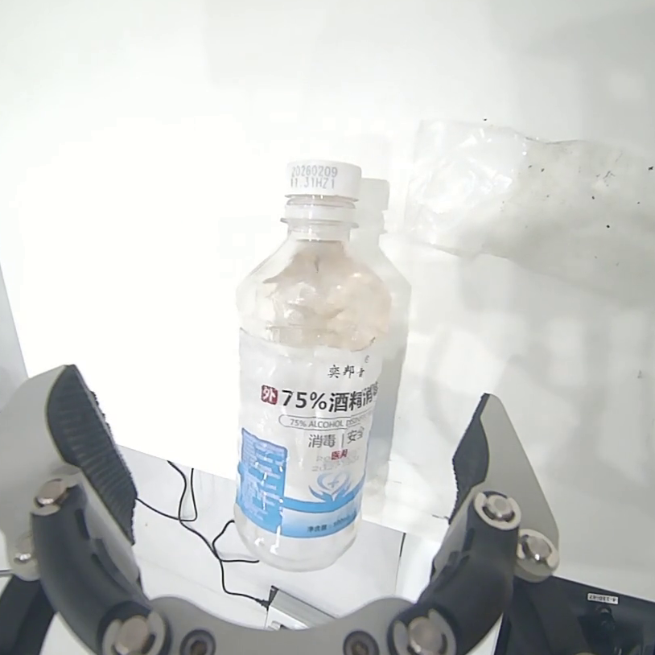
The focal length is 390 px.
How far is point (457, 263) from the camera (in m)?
0.166
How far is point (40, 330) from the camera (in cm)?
30.5
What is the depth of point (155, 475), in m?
1.247
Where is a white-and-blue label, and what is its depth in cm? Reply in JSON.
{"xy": [306, 402], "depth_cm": 14.4}
